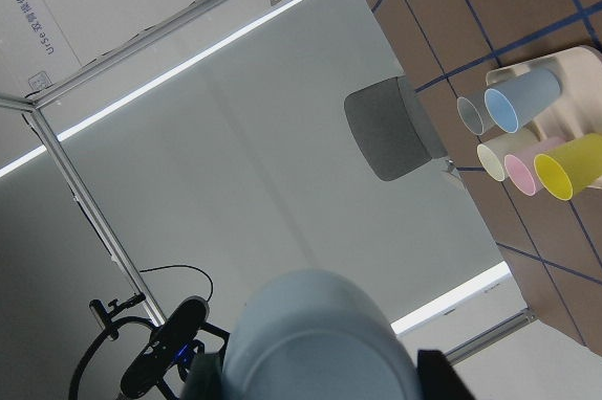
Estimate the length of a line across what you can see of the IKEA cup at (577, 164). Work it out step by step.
Actual span ≈ 6.4 cm
Edges: (567, 144), (588, 185)
Span in the image = √((588 − 567)² + (185 − 144)²) = 46 px
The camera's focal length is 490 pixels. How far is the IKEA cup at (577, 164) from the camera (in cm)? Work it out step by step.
Depth = focal length × actual span / span in the image = 490 × 6.4 / 46 = 68.2 cm
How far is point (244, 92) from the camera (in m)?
2.215
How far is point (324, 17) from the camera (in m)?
2.191
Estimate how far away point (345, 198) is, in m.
2.256
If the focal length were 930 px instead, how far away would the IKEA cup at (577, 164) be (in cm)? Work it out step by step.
Depth = focal length × actual span / span in the image = 930 × 6.4 / 46 = 129.4 cm
